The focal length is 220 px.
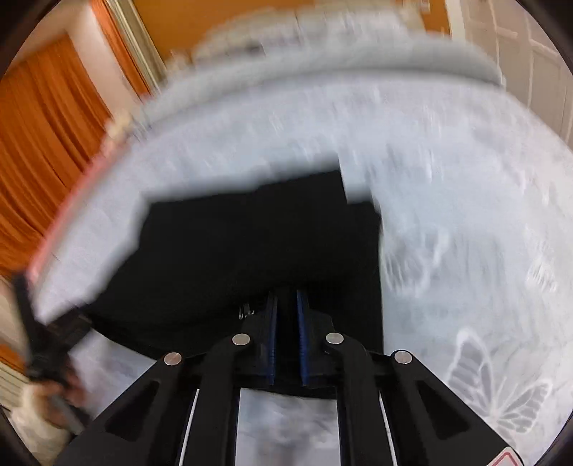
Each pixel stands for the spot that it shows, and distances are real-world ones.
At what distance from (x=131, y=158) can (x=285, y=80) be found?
737 mm

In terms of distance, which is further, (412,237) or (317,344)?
(412,237)

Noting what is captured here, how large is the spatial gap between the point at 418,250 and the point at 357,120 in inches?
11.06

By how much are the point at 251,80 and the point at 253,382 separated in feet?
3.096

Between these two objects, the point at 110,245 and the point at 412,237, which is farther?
the point at 110,245

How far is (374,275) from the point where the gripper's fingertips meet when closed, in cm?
8.0

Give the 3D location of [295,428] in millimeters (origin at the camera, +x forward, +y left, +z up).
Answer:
(120, -6, -138)

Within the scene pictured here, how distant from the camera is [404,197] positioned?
218 millimetres

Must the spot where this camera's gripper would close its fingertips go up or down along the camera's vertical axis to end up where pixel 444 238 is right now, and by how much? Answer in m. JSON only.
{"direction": "up", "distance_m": 0.039}

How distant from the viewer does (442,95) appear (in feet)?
1.187

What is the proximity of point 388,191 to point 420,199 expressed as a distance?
38 mm

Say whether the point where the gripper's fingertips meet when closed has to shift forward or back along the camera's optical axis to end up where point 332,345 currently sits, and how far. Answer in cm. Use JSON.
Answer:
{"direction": "back", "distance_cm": 5.5}

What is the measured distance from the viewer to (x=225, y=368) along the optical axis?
0.204ft

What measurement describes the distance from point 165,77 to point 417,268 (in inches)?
97.83

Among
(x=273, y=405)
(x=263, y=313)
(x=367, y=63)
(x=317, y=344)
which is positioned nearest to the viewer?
(x=317, y=344)

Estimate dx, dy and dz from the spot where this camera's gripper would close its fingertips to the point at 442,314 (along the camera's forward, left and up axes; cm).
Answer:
(0.9, -12.3, -2.3)

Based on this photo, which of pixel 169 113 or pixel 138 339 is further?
pixel 169 113

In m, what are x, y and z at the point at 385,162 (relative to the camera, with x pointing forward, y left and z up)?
(0.259, -0.128, 0.102)

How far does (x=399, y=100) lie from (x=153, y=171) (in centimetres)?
64.2

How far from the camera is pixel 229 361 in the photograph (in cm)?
6.6

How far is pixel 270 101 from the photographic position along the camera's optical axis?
549 mm

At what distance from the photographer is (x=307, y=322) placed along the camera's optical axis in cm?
9.2

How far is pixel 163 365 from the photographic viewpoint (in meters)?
0.061

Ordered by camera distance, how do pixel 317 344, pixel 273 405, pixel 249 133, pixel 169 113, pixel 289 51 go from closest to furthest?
1. pixel 317 344
2. pixel 273 405
3. pixel 249 133
4. pixel 289 51
5. pixel 169 113

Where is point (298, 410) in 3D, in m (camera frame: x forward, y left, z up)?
(0.130, -0.008, -0.126)

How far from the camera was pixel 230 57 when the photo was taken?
0.911 meters

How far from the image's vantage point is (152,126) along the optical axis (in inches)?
36.27
